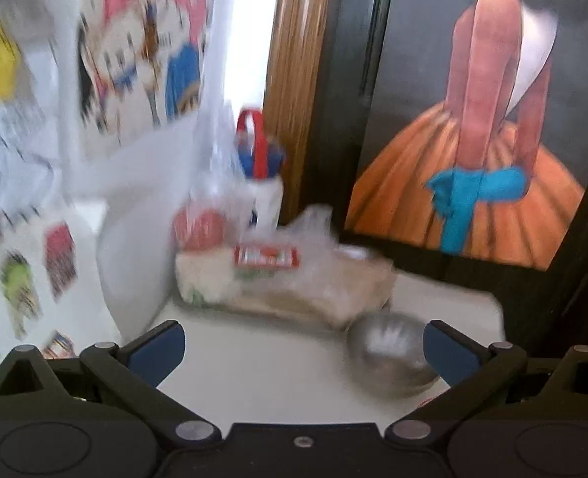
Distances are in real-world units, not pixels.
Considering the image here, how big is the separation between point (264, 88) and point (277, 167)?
12.8 centimetres

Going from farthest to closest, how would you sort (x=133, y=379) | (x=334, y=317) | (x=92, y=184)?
(x=334, y=317), (x=92, y=184), (x=133, y=379)

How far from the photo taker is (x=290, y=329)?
1.565 ft

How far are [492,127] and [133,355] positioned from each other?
32.78 inches

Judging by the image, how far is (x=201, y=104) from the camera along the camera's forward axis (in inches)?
18.91

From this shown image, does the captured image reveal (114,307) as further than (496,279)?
No

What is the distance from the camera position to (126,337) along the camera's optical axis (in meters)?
0.394

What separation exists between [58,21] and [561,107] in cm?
92.0

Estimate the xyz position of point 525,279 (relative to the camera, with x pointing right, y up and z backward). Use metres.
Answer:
(0.649, -0.115, -0.891)

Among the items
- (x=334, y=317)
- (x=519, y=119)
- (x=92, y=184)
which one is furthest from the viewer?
(x=519, y=119)

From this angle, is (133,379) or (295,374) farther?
(295,374)

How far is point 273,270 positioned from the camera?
1.546 ft

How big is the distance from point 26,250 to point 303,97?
0.445 m

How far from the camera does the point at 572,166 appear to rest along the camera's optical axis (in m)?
0.712

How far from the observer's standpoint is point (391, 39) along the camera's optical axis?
0.659m

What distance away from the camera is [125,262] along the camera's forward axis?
37.8 centimetres

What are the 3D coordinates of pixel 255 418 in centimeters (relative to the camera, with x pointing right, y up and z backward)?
(-4.1, -18.9, -35.8)

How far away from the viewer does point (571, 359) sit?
7.1 centimetres

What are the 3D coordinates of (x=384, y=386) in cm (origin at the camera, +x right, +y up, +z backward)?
(9.9, -16.2, -37.7)

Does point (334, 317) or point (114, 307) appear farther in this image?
point (334, 317)

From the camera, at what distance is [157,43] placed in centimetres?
32.5

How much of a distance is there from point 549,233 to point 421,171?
0.412 metres

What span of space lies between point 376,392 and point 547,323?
903 mm
